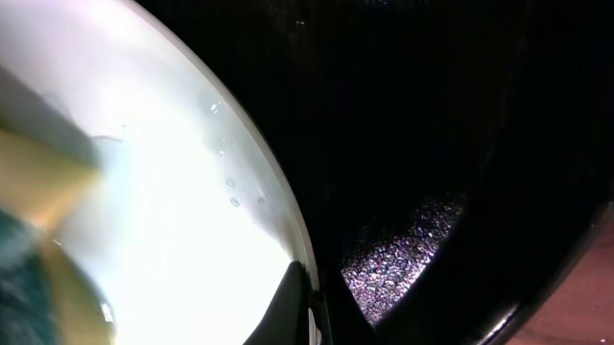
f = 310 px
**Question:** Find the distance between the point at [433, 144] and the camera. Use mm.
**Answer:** 81

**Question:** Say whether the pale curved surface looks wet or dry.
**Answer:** It looks wet, with a few small droplets near its rim.

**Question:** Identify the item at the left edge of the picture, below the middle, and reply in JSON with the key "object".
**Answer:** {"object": "blurry yellow and dark-green item"}

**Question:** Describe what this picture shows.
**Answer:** A close-up of a white, plate-like dish with water droplets beside a shiny black curved surface, with dark gripper tips at the bottom and a blurry yellow and dark-green item at the left.

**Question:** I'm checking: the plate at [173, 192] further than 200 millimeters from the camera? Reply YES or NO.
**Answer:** NO

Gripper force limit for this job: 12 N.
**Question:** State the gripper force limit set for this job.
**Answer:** 12 N

